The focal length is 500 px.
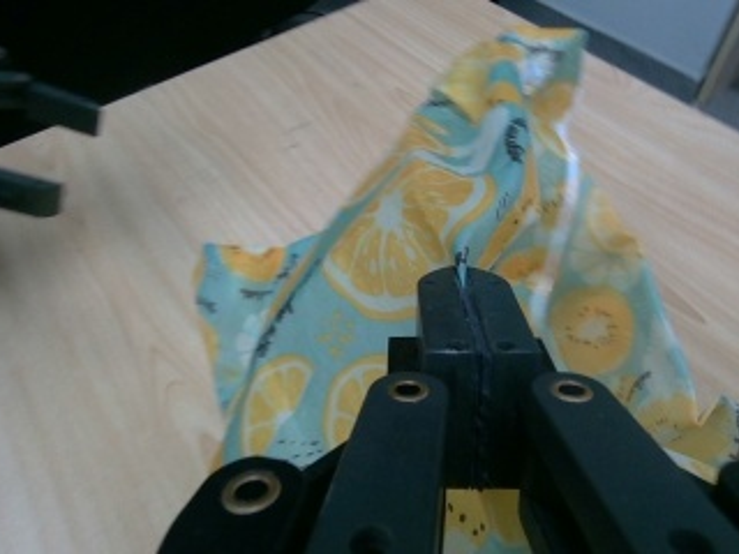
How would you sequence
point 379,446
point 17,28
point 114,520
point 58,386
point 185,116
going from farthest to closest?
1. point 17,28
2. point 185,116
3. point 58,386
4. point 114,520
5. point 379,446

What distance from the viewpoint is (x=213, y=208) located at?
399 millimetres

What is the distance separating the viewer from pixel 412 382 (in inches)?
2.88

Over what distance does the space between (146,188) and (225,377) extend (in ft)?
0.641

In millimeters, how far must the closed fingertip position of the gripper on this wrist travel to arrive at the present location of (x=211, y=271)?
272

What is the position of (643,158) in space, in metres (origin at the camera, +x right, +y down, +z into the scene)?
(0.220, -0.096, 0.385)

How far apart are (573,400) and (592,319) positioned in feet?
0.431

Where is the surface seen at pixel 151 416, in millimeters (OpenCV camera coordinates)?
(-126, 81, 304)

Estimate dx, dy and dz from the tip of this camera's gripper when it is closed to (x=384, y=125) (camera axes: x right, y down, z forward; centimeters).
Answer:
(-0.5, -13.8, 32.7)

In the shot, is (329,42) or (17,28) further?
(17,28)

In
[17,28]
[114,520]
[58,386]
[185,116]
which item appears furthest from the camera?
[17,28]

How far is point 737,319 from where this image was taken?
29.5cm

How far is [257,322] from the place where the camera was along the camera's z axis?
1.059ft

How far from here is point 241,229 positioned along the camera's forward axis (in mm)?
383

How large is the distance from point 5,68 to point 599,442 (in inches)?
16.88

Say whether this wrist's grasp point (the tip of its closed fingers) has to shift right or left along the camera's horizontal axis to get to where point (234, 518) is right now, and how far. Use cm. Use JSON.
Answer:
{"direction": "left", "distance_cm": 3.3}

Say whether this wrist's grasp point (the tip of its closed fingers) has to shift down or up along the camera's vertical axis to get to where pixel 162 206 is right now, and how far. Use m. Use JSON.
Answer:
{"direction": "up", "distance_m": 0.061}

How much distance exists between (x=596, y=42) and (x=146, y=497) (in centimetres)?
149.1

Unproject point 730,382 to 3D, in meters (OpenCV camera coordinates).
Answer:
(0.210, 0.061, 0.273)

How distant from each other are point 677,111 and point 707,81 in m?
1.020

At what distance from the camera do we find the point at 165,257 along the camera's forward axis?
14.75 inches

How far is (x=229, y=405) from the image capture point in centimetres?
29.8

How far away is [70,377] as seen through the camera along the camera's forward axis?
326 mm

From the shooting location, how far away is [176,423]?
29.9 cm

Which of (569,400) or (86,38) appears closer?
(569,400)

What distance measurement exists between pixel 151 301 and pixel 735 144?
1.524ft

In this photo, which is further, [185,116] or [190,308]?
[185,116]
